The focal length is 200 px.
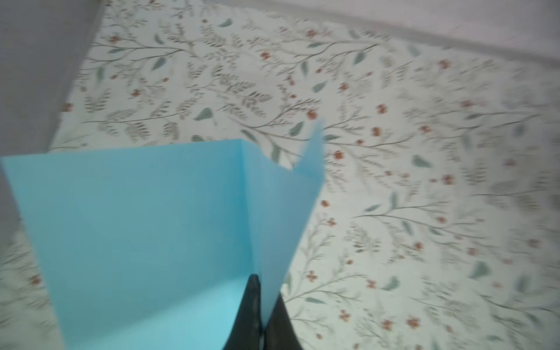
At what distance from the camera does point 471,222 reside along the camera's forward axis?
291mm

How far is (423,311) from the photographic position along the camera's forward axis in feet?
0.87

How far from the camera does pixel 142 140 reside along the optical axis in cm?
30.3

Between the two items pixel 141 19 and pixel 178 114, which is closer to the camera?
pixel 178 114

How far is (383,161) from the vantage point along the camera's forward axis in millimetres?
306

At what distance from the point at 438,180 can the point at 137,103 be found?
0.49 m

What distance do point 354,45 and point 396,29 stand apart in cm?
9.5

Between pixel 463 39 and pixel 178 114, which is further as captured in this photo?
pixel 463 39

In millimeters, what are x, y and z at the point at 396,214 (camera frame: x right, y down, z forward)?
(199, 58, 291)

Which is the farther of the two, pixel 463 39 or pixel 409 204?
pixel 463 39

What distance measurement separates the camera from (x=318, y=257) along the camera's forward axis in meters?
0.28

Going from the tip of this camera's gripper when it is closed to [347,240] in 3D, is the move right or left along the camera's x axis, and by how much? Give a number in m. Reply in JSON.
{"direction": "right", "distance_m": 0.122}

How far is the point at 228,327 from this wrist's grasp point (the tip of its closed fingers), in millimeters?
98

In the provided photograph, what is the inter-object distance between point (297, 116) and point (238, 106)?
0.313 feet

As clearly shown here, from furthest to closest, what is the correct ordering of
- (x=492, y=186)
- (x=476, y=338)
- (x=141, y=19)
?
(x=141, y=19), (x=492, y=186), (x=476, y=338)

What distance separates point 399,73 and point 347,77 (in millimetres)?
92

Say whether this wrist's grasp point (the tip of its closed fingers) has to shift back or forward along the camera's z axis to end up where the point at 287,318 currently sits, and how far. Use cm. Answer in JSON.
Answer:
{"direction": "back", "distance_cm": 2.8}

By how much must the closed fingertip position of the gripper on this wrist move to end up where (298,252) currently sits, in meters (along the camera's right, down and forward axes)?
(0.051, 0.054, 0.183)

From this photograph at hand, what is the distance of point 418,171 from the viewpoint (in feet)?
1.00

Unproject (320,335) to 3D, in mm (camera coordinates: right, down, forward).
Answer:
(76, 201, 258)

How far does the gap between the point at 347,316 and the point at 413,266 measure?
11.5cm

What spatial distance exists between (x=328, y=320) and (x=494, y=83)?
45.9 cm

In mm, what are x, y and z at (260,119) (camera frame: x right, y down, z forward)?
(-5, -81, 315)

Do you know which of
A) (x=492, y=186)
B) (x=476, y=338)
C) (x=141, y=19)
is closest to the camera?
(x=476, y=338)

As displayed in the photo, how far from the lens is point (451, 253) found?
0.924 ft

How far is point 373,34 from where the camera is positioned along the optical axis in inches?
13.82

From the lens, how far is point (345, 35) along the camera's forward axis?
1.146 ft
